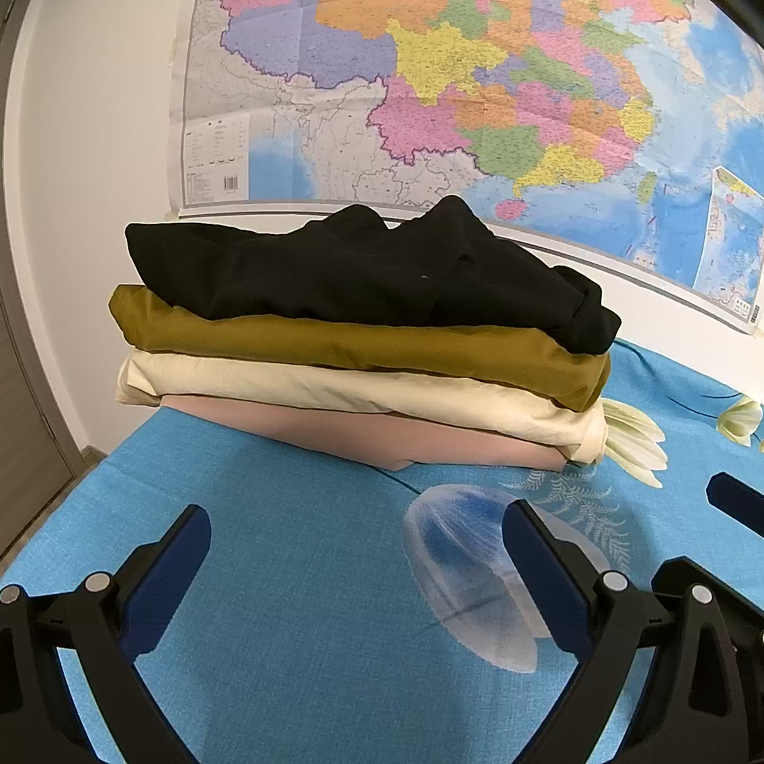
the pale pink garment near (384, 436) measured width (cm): 3.6
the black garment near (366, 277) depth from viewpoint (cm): 22.7
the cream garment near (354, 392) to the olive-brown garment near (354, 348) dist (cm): 3.0
